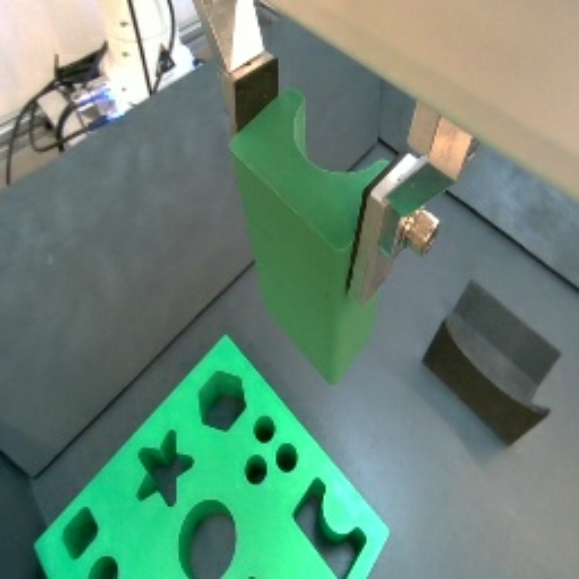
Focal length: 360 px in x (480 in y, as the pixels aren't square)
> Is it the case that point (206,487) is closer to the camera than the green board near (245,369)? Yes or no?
yes
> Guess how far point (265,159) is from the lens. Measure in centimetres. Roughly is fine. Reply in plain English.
The estimated depth of point (265,159) from the camera is 14 cm.
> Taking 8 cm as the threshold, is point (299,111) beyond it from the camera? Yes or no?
yes
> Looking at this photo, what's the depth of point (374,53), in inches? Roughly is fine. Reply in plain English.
Point (374,53) lies at roughly 3 in from the camera.
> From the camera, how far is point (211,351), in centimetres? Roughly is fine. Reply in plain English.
Relative to the camera, point (211,351) sits at a depth of 40 cm.
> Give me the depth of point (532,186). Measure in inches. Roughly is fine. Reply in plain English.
Relative to the camera, point (532,186) sits at a depth of 19 in.
